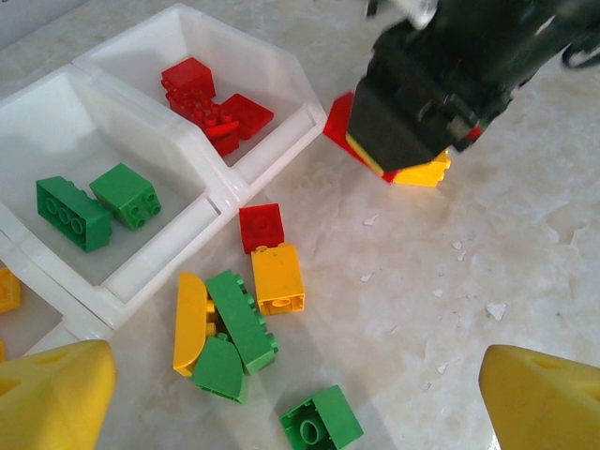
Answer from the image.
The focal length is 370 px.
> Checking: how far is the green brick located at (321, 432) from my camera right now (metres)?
Somewhere near 0.207 m.
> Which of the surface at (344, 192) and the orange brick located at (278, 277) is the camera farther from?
The more distant is the surface at (344, 192).
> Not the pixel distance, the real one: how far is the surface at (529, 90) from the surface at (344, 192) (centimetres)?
Somewhere around 25.6 cm.
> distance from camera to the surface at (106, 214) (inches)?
Estimated at 10.9 in.
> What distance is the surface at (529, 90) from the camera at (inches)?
Somewhere near 15.8 in.
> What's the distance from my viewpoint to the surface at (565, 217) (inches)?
Estimated at 12.3 in.
